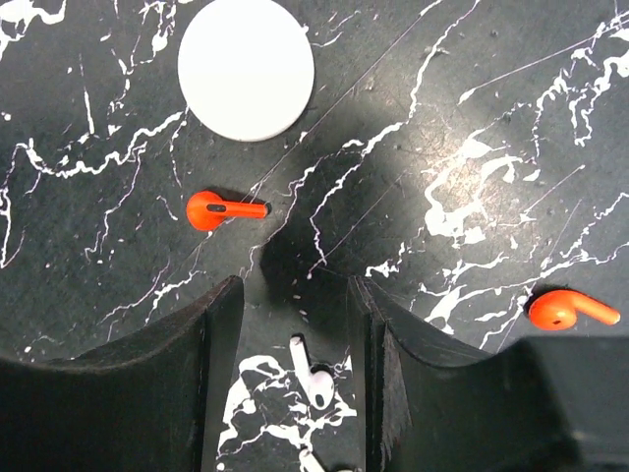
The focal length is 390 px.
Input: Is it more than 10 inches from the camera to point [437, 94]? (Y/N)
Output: N
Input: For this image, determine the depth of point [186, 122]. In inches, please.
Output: Roughly 6.3 inches from the viewpoint.
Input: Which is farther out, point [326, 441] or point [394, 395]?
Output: My answer is point [326, 441].
